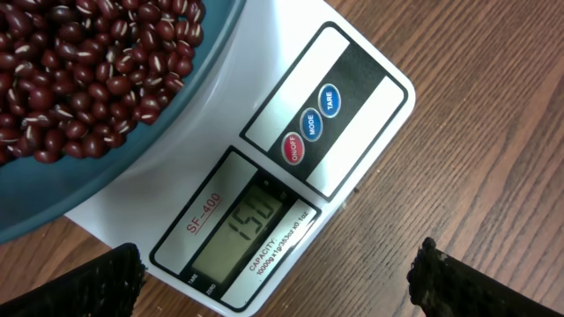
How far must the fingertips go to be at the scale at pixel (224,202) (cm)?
5.1 centimetres
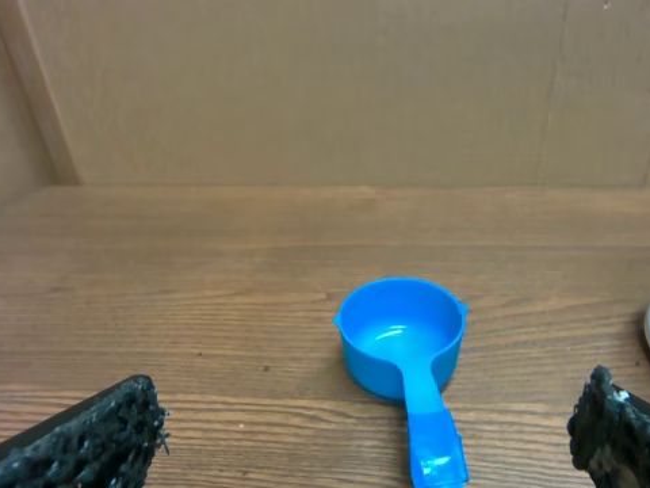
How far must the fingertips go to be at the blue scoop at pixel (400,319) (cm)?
25.5 centimetres
